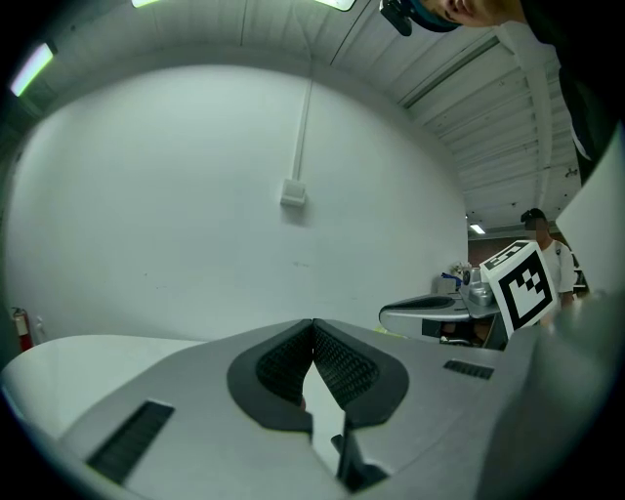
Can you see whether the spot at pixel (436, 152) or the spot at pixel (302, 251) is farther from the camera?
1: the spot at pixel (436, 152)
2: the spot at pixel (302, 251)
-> 1
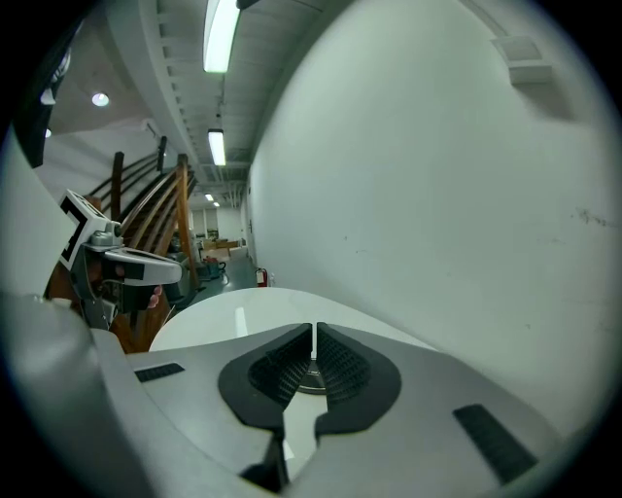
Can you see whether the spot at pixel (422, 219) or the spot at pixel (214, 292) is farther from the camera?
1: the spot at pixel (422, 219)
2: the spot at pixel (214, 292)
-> 2
